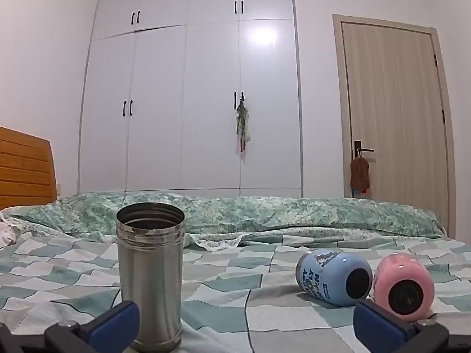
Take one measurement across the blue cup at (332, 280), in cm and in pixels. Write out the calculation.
Physical size ≈ 7.8 cm
Edge pixels: (329, 303), (337, 252)
Size in the image = sqrt((337 - 329)^2 + (303 - 252)^2) = 52 px
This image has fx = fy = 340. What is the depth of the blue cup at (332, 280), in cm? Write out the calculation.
Distance = focal length * physical size / size in the image = 340 * 7.8 / 52 = 51.0 cm
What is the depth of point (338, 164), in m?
2.319
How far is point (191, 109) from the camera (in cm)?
235.9
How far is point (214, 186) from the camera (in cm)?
237.2
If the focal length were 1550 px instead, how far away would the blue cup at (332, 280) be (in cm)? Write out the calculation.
Distance = focal length * physical size / size in the image = 1550 * 7.8 / 52 = 232.5 cm
